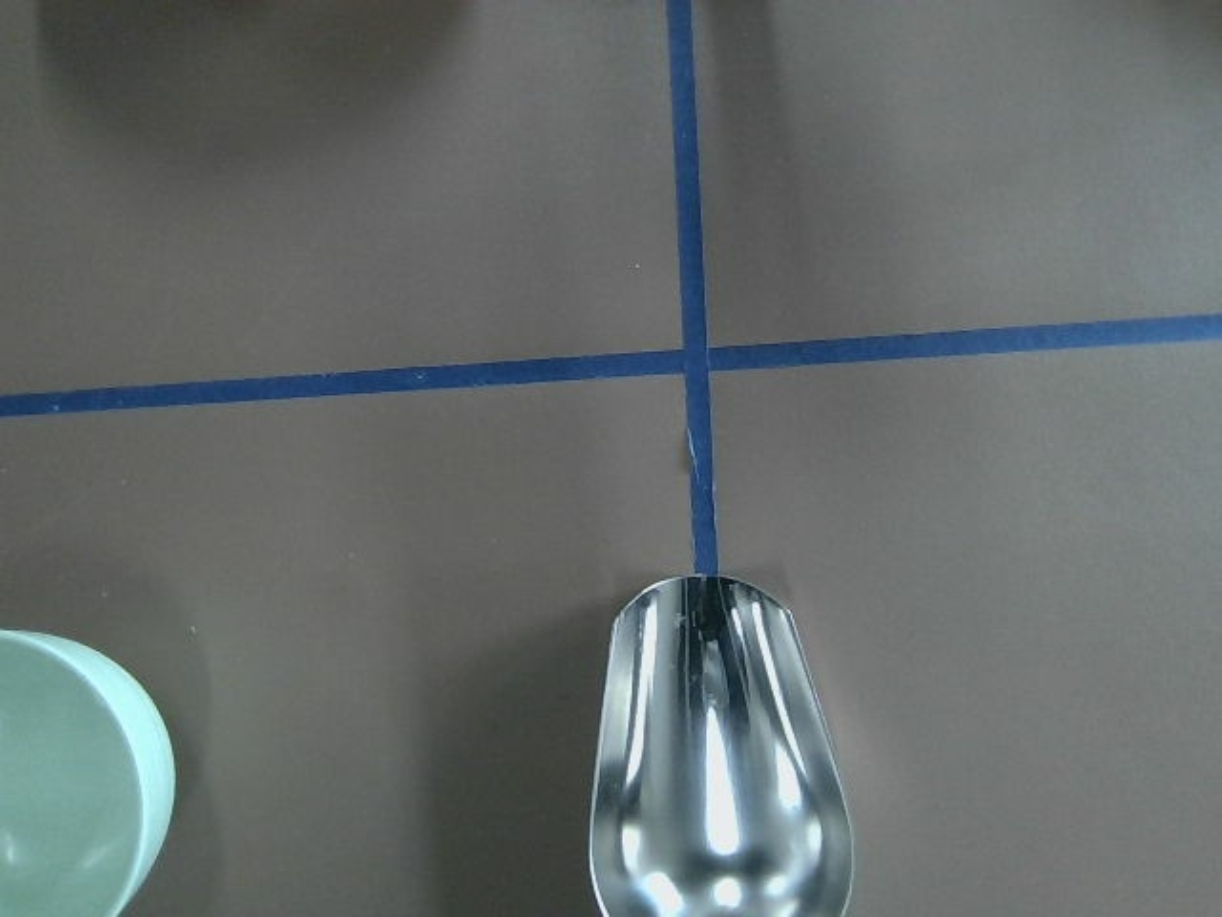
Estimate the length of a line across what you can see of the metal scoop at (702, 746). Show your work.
Physical size ≈ 9.1 cm
Endpoints: (600, 746), (829, 746)
Size in pixels = 829 - 600 = 229 px
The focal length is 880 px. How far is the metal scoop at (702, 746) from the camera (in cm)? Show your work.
Distance from the camera = focal length × physical size / size in pixels = 880 × 9.1 / 229 = 35.0 cm
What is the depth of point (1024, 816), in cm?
35.6
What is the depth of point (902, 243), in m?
0.364
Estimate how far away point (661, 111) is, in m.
0.375
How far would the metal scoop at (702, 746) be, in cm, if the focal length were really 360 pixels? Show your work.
Distance from the camera = focal length × physical size / size in pixels = 360 × 9.1 / 229 = 14.3 cm
